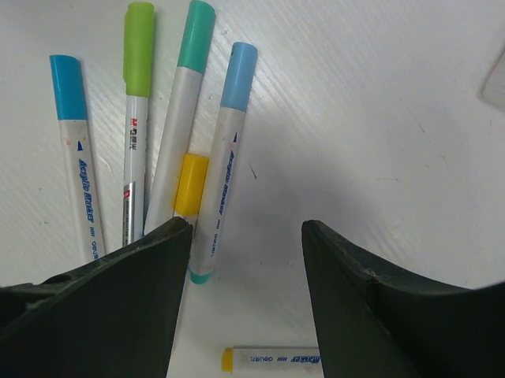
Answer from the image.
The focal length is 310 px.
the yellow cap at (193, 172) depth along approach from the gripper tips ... 2.3 cm
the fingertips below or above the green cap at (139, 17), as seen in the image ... below
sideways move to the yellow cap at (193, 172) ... 2.6 cm left
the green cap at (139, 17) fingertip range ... 10.8 cm
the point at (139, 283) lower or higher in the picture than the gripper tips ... lower
